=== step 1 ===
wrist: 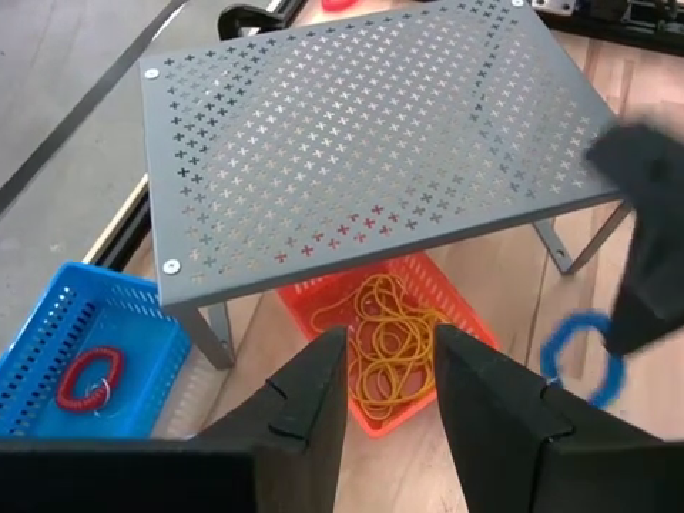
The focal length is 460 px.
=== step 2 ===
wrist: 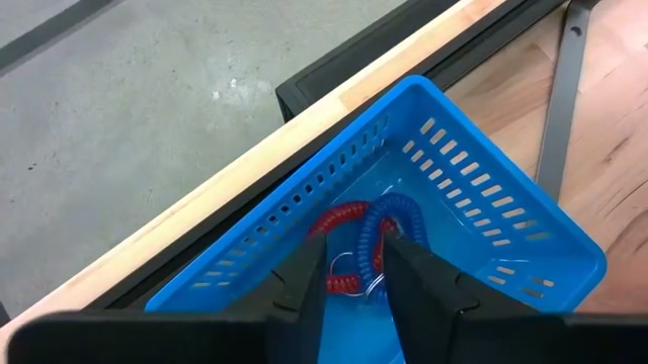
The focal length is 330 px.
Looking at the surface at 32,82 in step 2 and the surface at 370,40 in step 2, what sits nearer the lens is the surface at 370,40 in step 2.
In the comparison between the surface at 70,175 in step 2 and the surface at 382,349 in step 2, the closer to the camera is the surface at 382,349 in step 2.
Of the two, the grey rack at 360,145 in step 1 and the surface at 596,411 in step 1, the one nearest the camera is the surface at 596,411 in step 1.
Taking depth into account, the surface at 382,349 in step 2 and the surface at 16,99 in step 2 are 1454 millimeters apart.
